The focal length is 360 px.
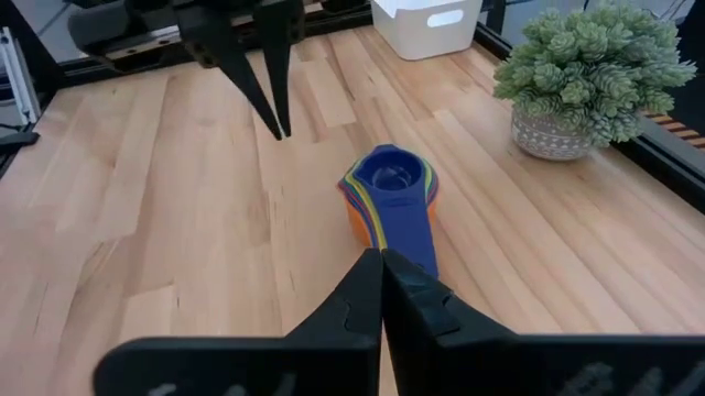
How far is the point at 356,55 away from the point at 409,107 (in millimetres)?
188

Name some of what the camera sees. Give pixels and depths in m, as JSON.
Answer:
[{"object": "basket", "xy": [424, 31], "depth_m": 0.544}]

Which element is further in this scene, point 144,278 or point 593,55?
point 144,278

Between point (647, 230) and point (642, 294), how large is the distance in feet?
0.235

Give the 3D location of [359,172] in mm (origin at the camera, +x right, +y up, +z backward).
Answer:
(9, 24, -302)

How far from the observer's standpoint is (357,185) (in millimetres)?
293

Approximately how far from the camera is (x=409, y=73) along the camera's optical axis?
0.553 m

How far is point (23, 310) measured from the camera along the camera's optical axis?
320mm

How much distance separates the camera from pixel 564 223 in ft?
1.086

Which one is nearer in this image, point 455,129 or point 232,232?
point 232,232

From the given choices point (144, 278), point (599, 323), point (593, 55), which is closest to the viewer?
point (599, 323)

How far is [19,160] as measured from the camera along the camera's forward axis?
492 mm

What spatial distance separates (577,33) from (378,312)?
35.7 cm

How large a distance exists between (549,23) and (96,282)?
1.598 feet

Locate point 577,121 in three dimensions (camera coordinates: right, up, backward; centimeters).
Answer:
(20.5, 7.1, -31.6)

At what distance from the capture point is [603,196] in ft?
1.147

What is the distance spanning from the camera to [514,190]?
36.5 cm

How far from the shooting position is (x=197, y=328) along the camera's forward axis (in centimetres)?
29.4
